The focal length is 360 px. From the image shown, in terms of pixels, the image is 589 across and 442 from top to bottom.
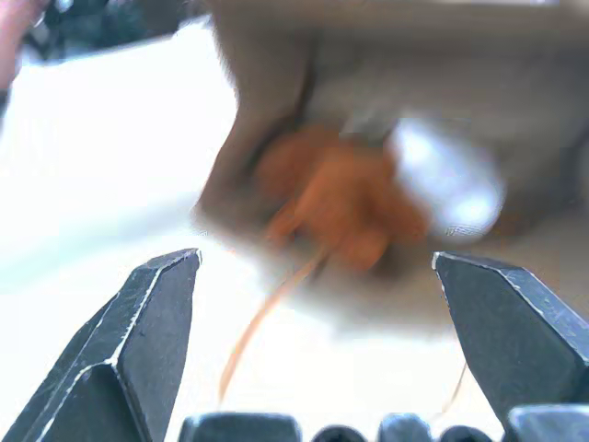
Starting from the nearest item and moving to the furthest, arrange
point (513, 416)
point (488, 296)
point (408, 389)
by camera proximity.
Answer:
point (513, 416) < point (488, 296) < point (408, 389)

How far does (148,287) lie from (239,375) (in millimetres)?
111

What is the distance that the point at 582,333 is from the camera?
0.200 feet

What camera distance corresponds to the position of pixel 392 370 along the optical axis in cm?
15.9

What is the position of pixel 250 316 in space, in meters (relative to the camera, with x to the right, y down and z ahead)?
(-0.020, 0.049, 0.187)

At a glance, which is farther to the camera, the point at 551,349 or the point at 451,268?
the point at 451,268

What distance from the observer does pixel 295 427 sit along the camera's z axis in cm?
5.5

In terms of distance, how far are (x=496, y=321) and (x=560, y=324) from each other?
0.046ft

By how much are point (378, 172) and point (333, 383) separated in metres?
0.104

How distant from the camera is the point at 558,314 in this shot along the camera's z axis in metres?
0.065

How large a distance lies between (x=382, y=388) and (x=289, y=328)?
5.1cm

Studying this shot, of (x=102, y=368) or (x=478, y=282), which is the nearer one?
(x=102, y=368)

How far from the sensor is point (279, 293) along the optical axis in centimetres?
19.4

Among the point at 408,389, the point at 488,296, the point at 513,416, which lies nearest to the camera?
the point at 513,416

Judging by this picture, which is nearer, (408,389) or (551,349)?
(551,349)

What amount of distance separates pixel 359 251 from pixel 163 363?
4.93 inches

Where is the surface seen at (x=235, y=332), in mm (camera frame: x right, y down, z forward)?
(-27, 56, 182)

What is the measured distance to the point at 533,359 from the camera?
0.066 metres

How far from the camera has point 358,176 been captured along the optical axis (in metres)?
0.186

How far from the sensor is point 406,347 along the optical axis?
6.51 inches

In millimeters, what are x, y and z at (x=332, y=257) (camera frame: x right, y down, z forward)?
(22, 19, 187)

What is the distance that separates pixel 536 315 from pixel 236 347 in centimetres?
13.9

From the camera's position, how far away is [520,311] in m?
0.069
